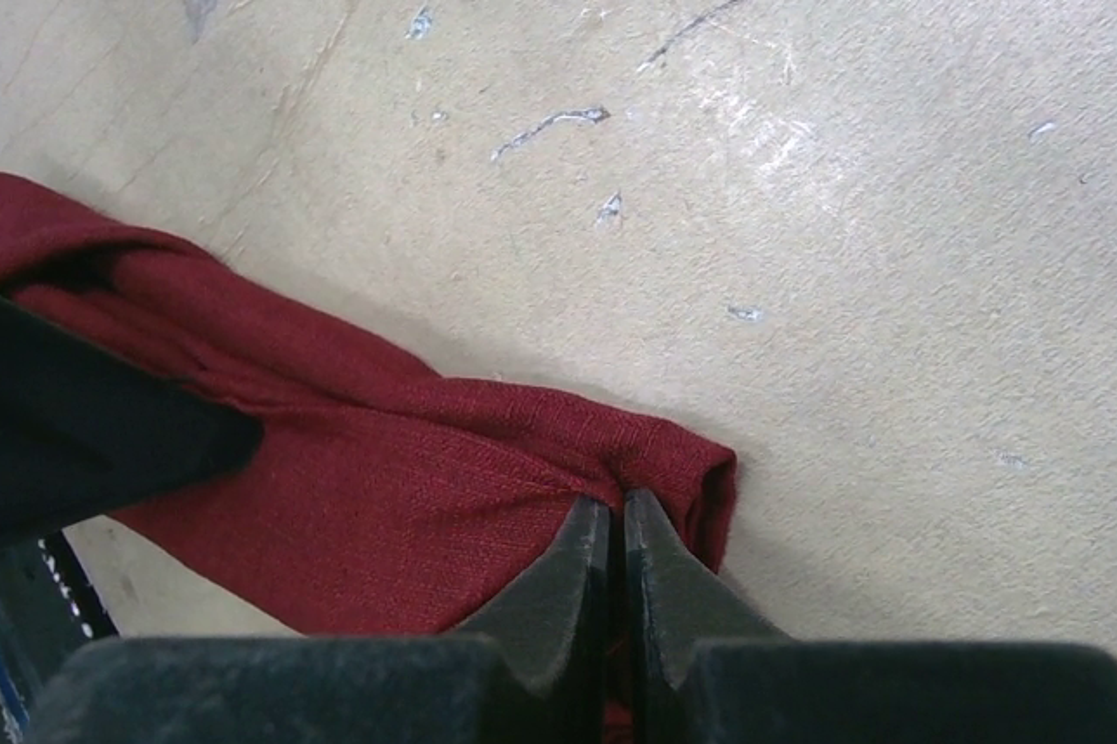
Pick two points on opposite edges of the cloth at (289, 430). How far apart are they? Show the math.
Actual size ≈ 8.0 cm
Opposite edges: (229, 591), (331, 318)
Apparent size = √((331 − 229)² + (591 − 318)²) = 291 px
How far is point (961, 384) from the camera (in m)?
0.132
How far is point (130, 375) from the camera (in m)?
0.175
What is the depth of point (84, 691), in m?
0.033
